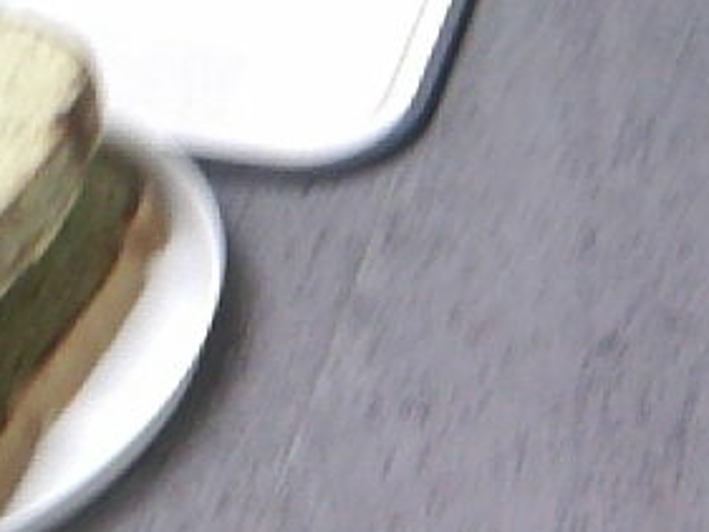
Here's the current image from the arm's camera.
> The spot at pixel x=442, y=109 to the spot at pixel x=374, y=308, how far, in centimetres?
9.8
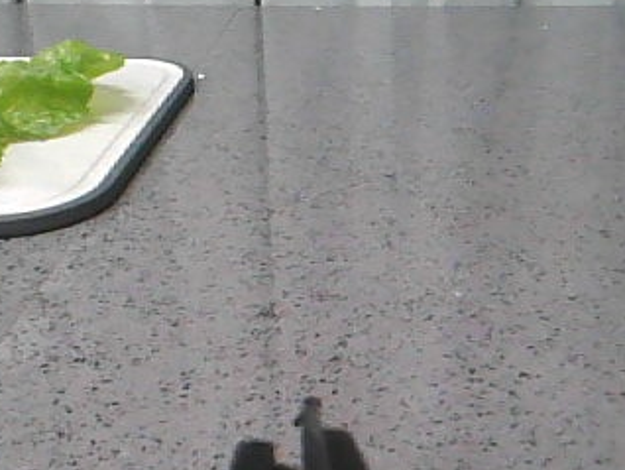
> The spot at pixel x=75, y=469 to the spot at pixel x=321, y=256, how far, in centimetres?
14.1
